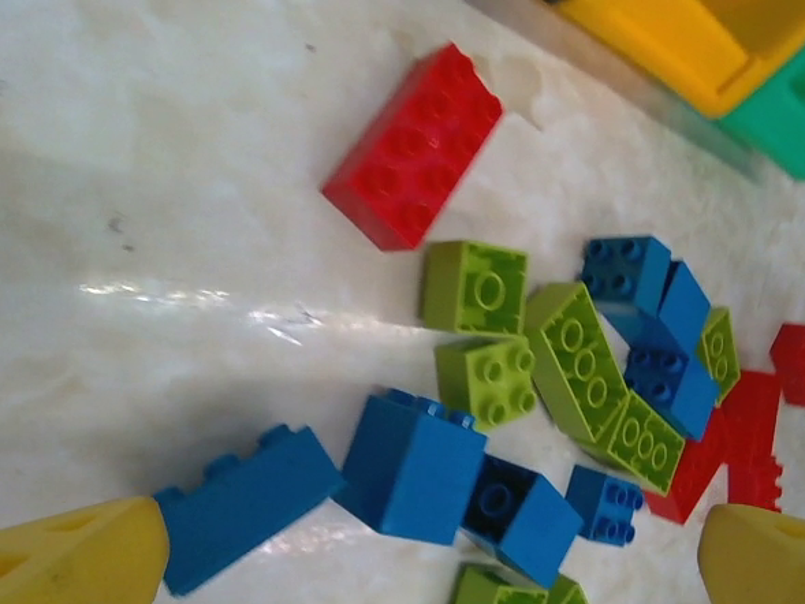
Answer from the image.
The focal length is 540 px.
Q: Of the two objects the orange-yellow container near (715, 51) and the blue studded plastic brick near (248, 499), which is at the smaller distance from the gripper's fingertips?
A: blue studded plastic brick
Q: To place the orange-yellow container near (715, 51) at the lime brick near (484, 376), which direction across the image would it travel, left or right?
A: left
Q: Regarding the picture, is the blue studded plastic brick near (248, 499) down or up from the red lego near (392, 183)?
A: down
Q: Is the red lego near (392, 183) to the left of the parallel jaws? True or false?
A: True
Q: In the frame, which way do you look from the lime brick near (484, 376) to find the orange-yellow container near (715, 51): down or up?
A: up
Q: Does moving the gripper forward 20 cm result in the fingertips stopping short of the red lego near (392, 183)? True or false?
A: False
